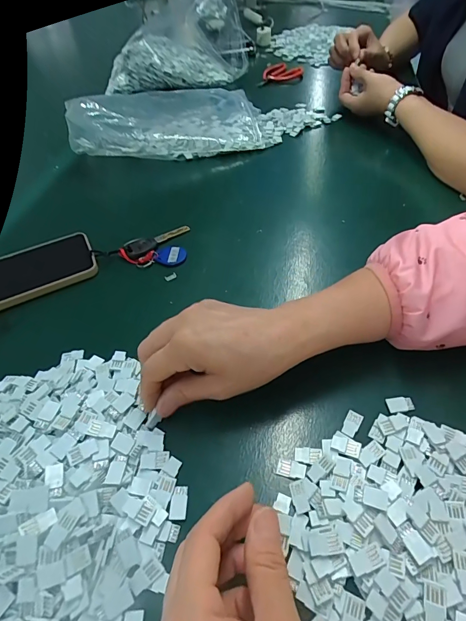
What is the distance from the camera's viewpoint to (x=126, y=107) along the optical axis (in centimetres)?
63.3

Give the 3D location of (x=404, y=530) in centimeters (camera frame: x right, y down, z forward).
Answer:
(10.7, 13.6, 22.7)

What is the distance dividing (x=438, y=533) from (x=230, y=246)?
329 mm

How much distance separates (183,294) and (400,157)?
0.399 m

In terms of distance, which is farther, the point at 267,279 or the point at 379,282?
the point at 267,279

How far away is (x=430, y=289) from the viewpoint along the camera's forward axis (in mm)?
265

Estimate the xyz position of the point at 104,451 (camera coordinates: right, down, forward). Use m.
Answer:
(-0.093, 0.101, 0.270)

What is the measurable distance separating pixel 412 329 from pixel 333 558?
0.163 metres

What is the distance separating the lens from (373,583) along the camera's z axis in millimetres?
215

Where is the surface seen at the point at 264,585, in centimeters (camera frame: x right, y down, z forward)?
(1.5, 12.9, 17.7)

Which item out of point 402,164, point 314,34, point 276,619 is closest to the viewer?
point 276,619

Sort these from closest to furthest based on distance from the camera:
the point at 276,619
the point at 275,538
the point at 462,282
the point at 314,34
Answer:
1. the point at 276,619
2. the point at 275,538
3. the point at 462,282
4. the point at 314,34

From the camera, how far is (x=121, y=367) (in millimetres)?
329

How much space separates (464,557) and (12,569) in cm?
26.5

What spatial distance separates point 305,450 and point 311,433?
1.5cm

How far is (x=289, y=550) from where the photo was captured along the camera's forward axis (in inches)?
9.23

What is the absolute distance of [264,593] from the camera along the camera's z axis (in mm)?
174

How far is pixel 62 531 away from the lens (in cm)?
23.4

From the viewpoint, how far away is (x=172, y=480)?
0.268 m

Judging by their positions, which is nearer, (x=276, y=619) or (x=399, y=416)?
(x=276, y=619)

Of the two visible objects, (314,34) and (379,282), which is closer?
(379,282)

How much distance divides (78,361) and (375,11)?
4.241 feet

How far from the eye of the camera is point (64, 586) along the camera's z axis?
223mm
